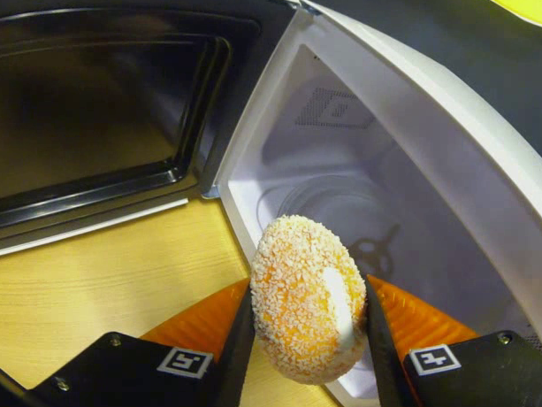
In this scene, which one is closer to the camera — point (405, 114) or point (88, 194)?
point (405, 114)

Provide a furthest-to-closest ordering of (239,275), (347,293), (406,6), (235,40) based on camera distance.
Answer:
(406,6) > (239,275) > (235,40) > (347,293)

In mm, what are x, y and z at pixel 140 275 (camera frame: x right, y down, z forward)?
(-123, 80, 241)

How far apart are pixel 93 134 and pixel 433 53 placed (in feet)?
1.85

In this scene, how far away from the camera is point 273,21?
0.522 ft

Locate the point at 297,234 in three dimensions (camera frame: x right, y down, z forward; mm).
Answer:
(12, 16, 128)

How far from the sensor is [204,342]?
3.53 inches

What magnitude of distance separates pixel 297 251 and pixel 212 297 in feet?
0.16

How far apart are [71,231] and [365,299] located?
247mm

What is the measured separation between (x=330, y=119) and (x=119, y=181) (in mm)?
233

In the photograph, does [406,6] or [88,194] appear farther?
[406,6]

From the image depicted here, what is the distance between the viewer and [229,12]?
137 mm

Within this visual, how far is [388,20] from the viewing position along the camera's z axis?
1.446 ft

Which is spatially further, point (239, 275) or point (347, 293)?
point (239, 275)

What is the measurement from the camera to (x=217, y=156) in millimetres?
266

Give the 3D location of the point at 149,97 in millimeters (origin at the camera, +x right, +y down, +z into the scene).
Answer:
(-90, -82, 177)

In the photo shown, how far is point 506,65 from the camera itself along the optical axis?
0.31m

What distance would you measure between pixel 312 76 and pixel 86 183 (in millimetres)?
223

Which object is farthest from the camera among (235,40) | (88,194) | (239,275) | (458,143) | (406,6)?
(406,6)

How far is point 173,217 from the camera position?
0.971ft

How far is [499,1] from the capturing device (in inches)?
9.76

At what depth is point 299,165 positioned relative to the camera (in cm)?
32.2

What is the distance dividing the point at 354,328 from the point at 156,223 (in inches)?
9.26
